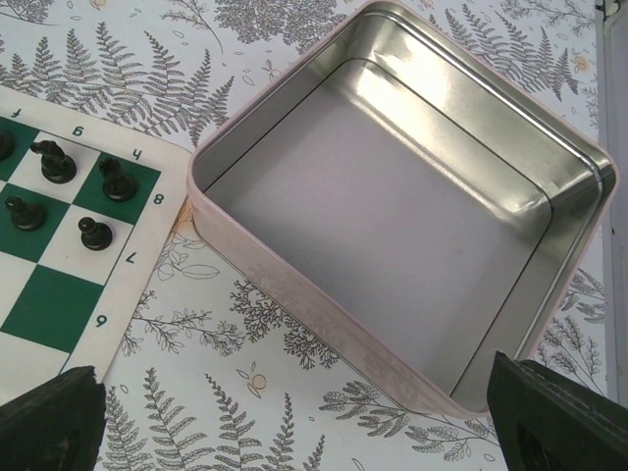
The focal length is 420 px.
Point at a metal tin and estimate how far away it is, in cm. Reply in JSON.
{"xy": [397, 191], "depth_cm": 27.6}
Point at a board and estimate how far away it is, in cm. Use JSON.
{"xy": [8, 303], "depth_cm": 21.1}
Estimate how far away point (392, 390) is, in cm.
21.9
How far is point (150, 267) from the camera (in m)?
0.231
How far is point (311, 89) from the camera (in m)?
0.280
